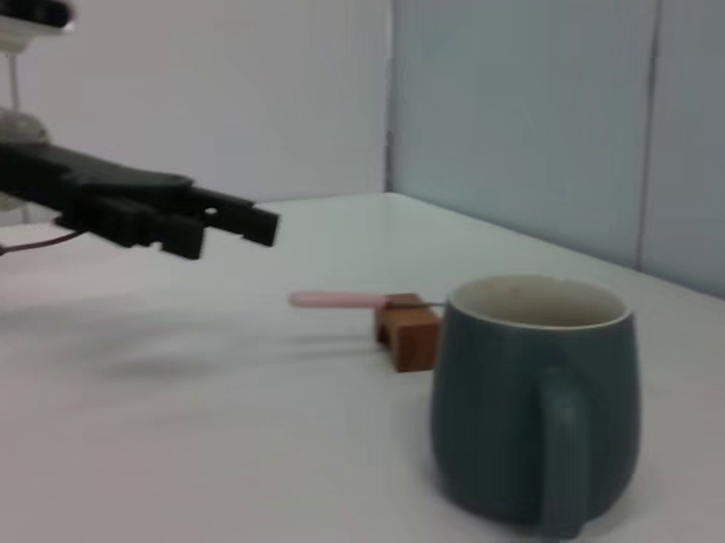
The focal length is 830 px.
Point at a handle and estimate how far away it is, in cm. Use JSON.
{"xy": [563, 404], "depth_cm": 30.9}
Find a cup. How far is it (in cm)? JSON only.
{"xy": [535, 418], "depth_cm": 32.6}
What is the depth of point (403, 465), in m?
0.395
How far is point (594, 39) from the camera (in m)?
0.765
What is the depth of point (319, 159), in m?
1.008
